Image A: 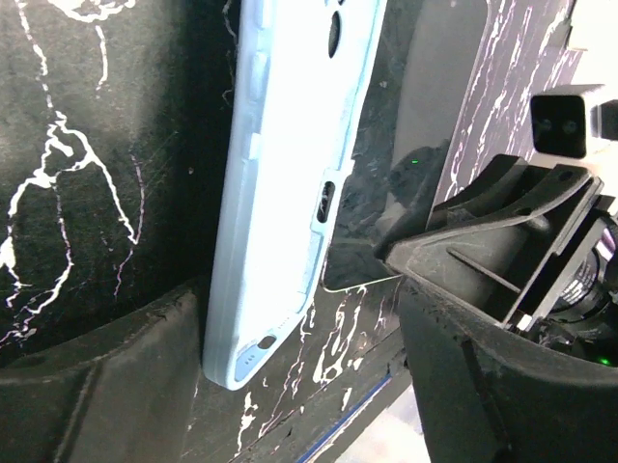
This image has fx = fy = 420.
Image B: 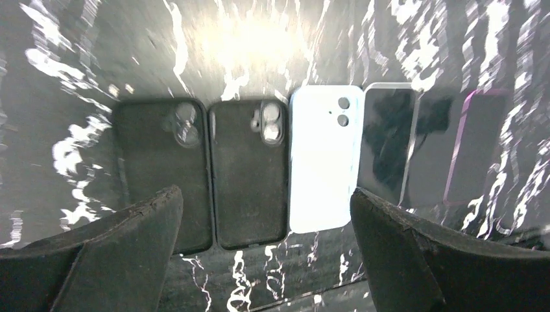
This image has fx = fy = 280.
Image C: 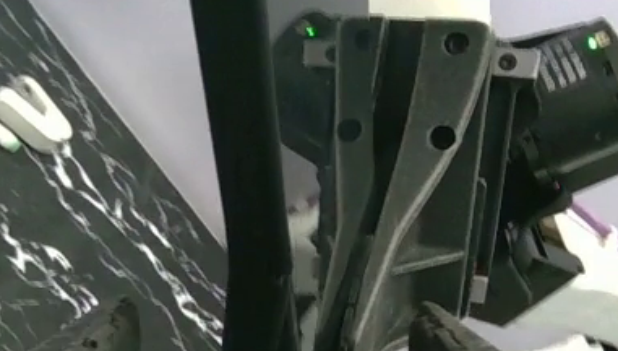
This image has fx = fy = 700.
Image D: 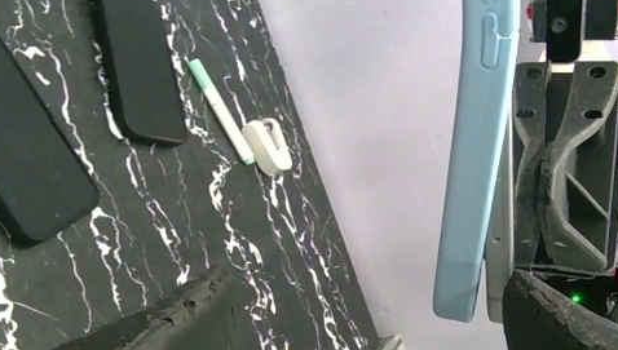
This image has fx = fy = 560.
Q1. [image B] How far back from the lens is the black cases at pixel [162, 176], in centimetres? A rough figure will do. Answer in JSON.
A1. {"estimate_cm": 25}

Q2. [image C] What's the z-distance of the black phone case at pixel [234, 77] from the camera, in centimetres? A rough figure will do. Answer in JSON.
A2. {"estimate_cm": 11}

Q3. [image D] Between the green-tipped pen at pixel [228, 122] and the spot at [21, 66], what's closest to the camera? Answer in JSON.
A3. {"estimate": "spot at [21, 66]"}

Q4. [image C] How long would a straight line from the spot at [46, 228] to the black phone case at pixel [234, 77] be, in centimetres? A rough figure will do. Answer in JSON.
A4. {"estimate_cm": 52}

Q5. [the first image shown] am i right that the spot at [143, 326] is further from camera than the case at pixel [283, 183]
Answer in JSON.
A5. {"estimate": false}

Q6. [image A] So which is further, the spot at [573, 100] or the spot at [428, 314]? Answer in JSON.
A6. {"estimate": "spot at [573, 100]"}

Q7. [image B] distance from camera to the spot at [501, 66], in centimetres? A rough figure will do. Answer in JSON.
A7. {"estimate_cm": 34}

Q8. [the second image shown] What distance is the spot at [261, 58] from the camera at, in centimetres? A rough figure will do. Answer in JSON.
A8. {"estimate_cm": 25}

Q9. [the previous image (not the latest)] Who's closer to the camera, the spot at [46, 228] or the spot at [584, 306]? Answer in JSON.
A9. {"estimate": "spot at [584, 306]"}

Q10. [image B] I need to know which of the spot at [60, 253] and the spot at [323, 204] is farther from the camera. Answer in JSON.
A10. {"estimate": "spot at [323, 204]"}

